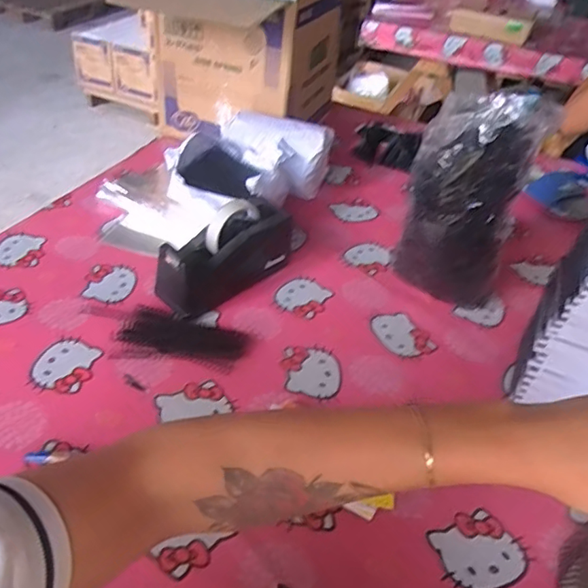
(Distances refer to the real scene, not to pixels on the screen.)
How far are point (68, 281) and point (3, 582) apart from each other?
57.6 cm

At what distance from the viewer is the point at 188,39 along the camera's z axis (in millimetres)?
1018

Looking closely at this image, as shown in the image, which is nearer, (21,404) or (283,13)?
(21,404)

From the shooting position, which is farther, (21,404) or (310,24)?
(310,24)

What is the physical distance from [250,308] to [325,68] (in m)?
0.67

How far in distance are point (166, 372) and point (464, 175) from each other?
1.399 feet

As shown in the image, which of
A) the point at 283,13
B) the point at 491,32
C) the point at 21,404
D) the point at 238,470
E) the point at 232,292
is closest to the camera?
the point at 238,470

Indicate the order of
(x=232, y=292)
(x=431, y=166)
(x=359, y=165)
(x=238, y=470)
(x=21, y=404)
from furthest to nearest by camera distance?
(x=359, y=165) → (x=232, y=292) → (x=431, y=166) → (x=21, y=404) → (x=238, y=470)

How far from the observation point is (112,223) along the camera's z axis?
873 mm

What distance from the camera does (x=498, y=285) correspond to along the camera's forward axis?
0.88 meters

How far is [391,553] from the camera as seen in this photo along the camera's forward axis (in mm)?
508

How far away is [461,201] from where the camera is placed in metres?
0.67

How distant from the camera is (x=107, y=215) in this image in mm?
884

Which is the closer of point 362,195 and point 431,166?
point 431,166

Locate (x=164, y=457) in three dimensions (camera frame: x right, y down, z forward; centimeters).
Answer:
(-7.6, 9.6, 30.6)

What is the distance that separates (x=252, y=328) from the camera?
0.71m

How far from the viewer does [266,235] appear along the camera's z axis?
0.74 metres

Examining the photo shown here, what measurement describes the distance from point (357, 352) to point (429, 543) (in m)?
0.25

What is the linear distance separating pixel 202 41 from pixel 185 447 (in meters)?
0.92

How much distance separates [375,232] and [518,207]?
0.958ft

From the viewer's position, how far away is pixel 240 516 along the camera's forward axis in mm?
319

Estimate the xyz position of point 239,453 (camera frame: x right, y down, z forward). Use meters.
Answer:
(-0.032, 0.094, 0.313)

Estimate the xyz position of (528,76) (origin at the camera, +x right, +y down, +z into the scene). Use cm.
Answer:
(89.2, -83.1, 212.1)
